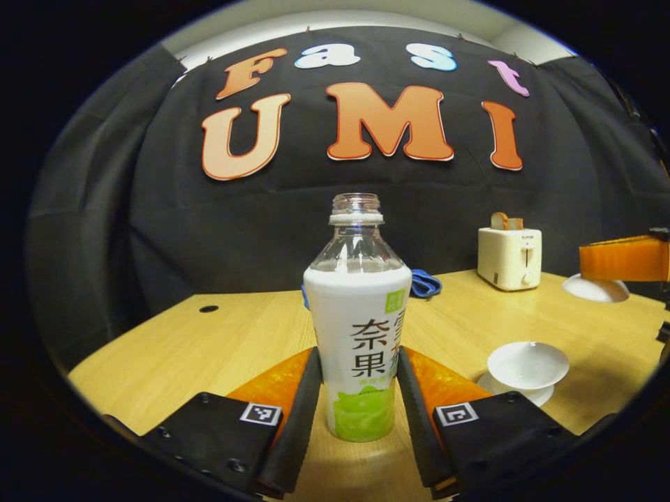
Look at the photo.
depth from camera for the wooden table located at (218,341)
approx. 32.8 centimeters
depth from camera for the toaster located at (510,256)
approx. 39.8 centimeters
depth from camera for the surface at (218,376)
approx. 22.9 centimeters
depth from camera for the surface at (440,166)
approx. 52.0 centimeters
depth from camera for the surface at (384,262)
approx. 10.1 centimeters
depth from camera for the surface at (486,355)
approx. 21.4 centimeters
